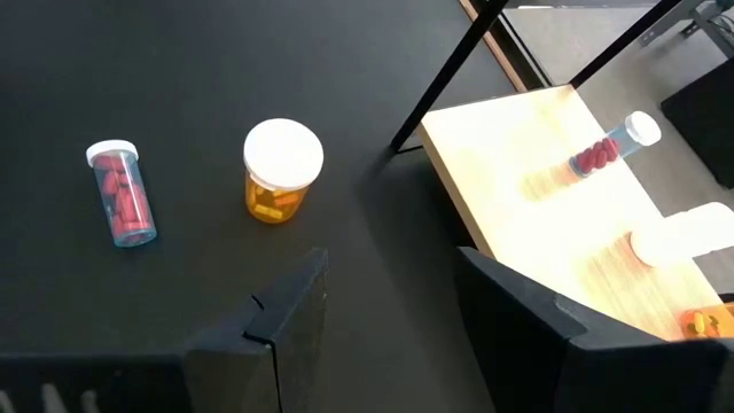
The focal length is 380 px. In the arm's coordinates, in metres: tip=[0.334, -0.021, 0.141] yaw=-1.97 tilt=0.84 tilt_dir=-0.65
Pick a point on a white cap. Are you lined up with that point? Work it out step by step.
White cap: at (283, 150)
Spot straight below the gripper: (316, 332)
Gap right in the image ≈ -0.035 m
Gap up in the image ≈ 0.089 m
Image right, in the arm's axes = (cos(yaw), sin(yaw)) = (cos(-1.97), sin(-1.97)) = (-0.389, -0.921)
Image up, in the arm's axes = (-sin(yaw), cos(yaw)) = (0.921, -0.389)
Move = gap right × image right + gap up × image up = -0.035 × (-0.389, -0.921) + 0.089 × (0.921, -0.389) = (0.096, -0.002) m
Target = tip + move = (0.334, -0.021) + (0.096, -0.002) = (0.430, -0.023) m
Length of the move = √(0.096² + (-0.002)²) = 0.096 m
Lined up (within 0.02 m)? 0.096 ≥ 0.02, so no
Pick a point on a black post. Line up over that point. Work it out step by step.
Black post: at (477, 24)
Spot straight below the gripper: (316, 332)
Gap right in the image ≈ 0.062 m
Gap up in the image ≈ 0.155 m
Image right, in the arm's axes = (cos(yaw), sin(yaw)) = (cos(-1.97), sin(-1.97)) = (-0.389, -0.921)
Image up, in the arm's axes = (-sin(yaw), cos(yaw)) = (0.921, -0.389)
Move = gap right × image right + gap up × image up = 0.062 × (-0.389, -0.921) + 0.155 × (0.921, -0.389) = (0.119, -0.117) m
Target = tip + move = (0.334, -0.021) + (0.119, -0.117) = (0.453, -0.138) m
Length of the move = √(0.119² + (-0.117)²) = 0.167 m
Lined up before the move (within 0.02 m)? 0.167 ≥ 0.02, so no
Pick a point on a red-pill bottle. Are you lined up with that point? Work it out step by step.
Red-pill bottle: at (110, 154)
Spot straight below the gripper: (316, 332)
Gap right in the image ≈ -0.137 m
Gap up in the image ≈ 0.092 m
Image right, in the arm's axes = (cos(yaw), sin(yaw)) = (cos(-1.97), sin(-1.97)) = (-0.389, -0.921)
Image up, in the arm's axes = (-sin(yaw), cos(yaw)) = (0.921, -0.389)
Move = gap right × image right + gap up × image up = -0.137 × (-0.389, -0.921) + 0.092 × (0.921, -0.389) = (0.138, 0.090) m
Target = tip + move = (0.334, -0.021) + (0.138, 0.090) = (0.472, 0.069) m
Length of the move = √(0.138² + 0.090²) = 0.165 m
Lined up (within 0.02 m)? 0.165 ≥ 0.02, so no
